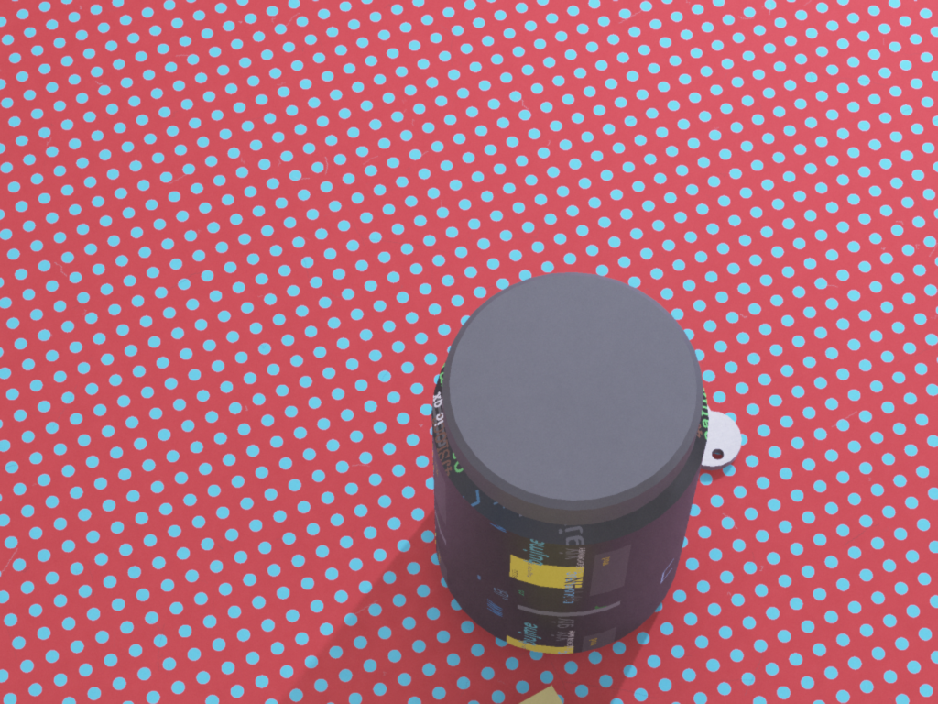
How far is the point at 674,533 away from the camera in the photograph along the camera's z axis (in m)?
0.68

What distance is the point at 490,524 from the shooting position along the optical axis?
2.147 ft

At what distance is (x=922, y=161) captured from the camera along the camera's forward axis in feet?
2.67

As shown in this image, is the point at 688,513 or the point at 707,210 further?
the point at 707,210

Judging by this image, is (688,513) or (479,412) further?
(688,513)

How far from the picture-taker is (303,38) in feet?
2.74

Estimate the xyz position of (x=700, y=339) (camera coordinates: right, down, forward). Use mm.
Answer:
(76, -4, 786)

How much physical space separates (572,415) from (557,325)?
0.03 metres

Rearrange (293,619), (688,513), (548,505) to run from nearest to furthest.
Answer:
(548,505) < (688,513) < (293,619)

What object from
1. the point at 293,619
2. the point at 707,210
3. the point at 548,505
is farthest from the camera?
the point at 707,210

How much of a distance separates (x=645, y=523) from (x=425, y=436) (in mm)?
137

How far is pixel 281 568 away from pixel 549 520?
0.14m

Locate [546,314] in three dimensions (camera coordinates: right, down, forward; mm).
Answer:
(21, -10, 656)

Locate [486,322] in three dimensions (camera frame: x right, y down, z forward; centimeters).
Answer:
(0.5, -0.8, 65.5)

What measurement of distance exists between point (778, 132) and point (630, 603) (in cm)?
19.6

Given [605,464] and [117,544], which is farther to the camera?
[117,544]

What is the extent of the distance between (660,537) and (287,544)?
0.14 meters

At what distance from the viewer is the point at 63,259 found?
2.619ft

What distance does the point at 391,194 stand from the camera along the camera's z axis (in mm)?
809

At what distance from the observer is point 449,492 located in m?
0.67

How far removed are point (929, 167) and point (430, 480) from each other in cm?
20.5

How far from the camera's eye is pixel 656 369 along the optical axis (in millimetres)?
649

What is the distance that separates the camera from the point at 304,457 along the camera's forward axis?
30.22 inches
